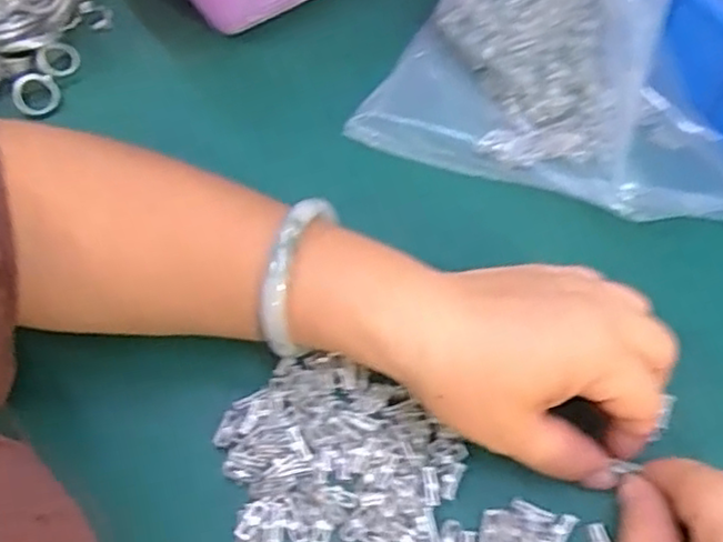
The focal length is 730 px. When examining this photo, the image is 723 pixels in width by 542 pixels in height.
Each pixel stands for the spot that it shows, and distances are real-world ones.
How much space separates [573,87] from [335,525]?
0.261 m

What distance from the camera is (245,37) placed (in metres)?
0.440

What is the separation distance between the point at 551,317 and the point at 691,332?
0.124 meters

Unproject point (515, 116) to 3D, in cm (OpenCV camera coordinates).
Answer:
(8.4, -8.4, 40.6)

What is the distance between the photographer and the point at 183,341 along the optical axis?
33.4 centimetres

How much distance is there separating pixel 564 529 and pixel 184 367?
17.8cm

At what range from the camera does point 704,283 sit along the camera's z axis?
1.192 feet

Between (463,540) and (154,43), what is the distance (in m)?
0.335

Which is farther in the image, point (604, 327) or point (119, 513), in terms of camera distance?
point (119, 513)

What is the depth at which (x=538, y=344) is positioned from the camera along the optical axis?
26.9cm

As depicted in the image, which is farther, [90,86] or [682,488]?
[90,86]

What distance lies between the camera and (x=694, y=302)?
362 millimetres

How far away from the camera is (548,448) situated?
28.6 centimetres

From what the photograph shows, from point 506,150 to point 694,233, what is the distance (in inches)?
4.02

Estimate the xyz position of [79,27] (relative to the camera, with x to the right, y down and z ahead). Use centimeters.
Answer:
(-17.2, -14.9, 44.3)

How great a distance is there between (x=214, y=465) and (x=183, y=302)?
74 millimetres

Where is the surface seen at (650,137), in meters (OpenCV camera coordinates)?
(0.155, -0.072, 0.405)

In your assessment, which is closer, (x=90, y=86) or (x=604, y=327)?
(x=604, y=327)

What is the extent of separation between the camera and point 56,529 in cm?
26.7

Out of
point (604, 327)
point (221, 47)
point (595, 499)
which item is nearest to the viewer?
point (604, 327)

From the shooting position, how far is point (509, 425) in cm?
28.1

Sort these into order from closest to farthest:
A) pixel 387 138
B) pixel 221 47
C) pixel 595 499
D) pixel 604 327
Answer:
1. pixel 604 327
2. pixel 595 499
3. pixel 387 138
4. pixel 221 47

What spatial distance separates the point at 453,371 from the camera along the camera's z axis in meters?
0.273
